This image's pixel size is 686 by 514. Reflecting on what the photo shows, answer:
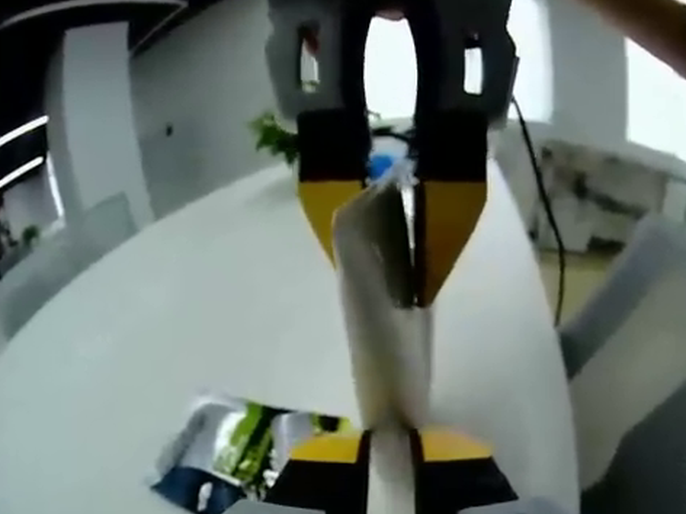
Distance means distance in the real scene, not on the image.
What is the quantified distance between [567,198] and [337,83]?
213.5 cm

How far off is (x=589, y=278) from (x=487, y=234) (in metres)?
1.723

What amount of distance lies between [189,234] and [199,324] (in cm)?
45.4

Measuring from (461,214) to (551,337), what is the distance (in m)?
0.247

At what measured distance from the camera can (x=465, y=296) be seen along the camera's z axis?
33.4cm

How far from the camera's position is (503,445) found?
16.6cm

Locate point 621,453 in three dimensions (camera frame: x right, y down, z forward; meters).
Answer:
(0.300, 0.206, 0.177)

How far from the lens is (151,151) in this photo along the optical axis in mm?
2566

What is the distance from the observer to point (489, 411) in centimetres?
19.5

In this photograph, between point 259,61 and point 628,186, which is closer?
point 628,186

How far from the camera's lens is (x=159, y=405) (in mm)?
246

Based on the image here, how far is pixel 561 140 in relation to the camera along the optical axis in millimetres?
1583

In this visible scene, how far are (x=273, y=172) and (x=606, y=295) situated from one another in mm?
1387

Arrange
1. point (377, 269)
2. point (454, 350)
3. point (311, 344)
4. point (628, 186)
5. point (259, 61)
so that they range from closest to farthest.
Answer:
point (377, 269) → point (454, 350) → point (311, 344) → point (628, 186) → point (259, 61)

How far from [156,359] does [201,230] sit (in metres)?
0.497

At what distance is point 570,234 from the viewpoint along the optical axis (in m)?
1.702

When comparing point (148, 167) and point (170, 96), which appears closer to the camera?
point (170, 96)

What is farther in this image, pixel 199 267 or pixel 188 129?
pixel 188 129

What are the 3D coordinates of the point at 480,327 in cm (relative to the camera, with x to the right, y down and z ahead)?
(13.8, 6.9, 28.4)

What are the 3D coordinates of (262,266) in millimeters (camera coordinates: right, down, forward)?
(-130, 13, 486)

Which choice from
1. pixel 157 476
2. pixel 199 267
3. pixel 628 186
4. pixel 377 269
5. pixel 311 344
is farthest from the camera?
pixel 628 186

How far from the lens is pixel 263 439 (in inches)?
8.02

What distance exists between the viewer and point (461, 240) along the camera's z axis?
0.095 metres
